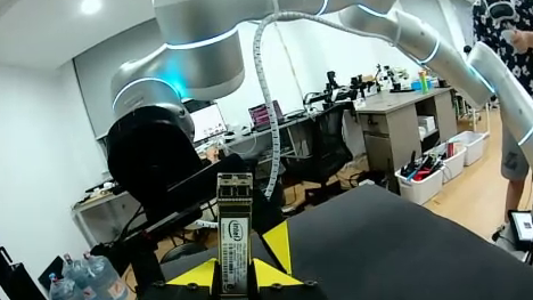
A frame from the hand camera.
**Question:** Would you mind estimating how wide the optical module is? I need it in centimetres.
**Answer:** 1.4 cm

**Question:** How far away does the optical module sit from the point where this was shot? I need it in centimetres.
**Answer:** 11.3 cm

